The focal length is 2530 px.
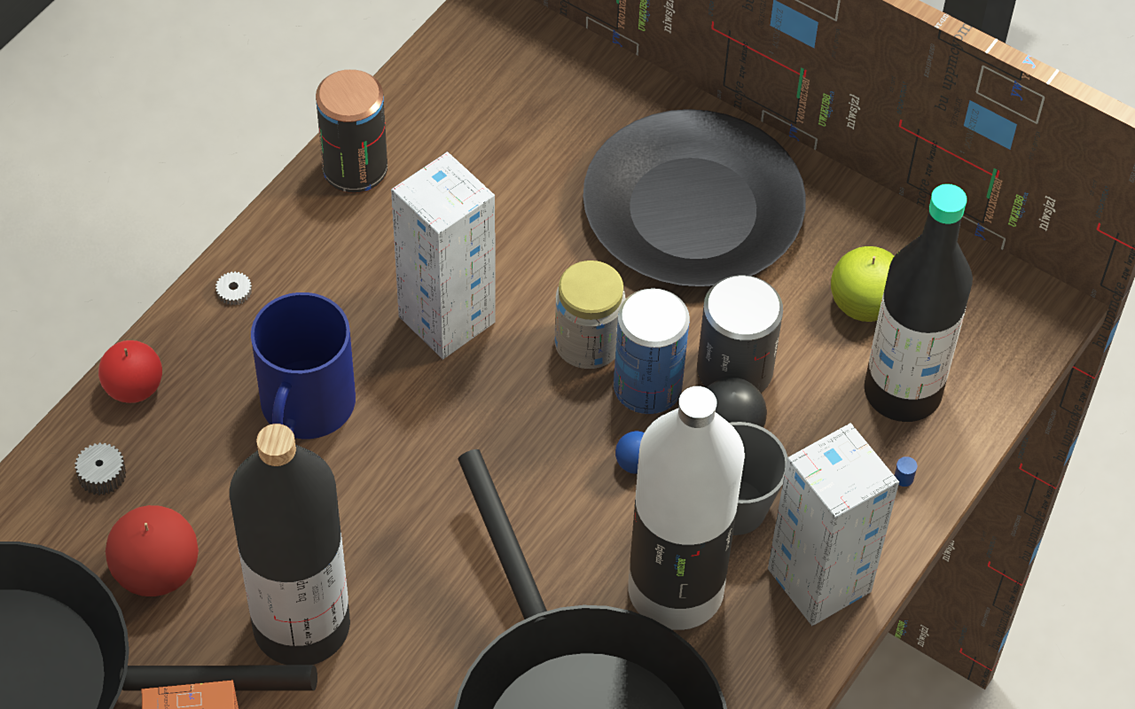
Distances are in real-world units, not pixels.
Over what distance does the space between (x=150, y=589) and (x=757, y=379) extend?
601 mm

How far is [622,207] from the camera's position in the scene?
2.543 meters

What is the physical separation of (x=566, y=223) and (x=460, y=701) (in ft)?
1.842

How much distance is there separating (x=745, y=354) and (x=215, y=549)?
0.522 metres

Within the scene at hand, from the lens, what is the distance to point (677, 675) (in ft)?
7.342

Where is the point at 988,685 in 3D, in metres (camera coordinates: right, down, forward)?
(0.530, 0.417, 3.185)

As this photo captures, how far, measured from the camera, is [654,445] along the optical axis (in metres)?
2.095

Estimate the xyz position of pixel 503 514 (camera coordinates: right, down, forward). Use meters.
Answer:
(-0.058, 0.144, 2.277)

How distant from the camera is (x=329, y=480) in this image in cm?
208.3

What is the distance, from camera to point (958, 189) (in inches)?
86.29

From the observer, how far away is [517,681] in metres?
2.248

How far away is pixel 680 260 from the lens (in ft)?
8.231

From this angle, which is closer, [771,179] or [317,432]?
[317,432]

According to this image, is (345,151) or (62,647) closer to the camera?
(62,647)

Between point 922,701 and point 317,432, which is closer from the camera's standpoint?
point 317,432

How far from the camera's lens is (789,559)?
7.423 ft

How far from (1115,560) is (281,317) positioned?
1.381 metres
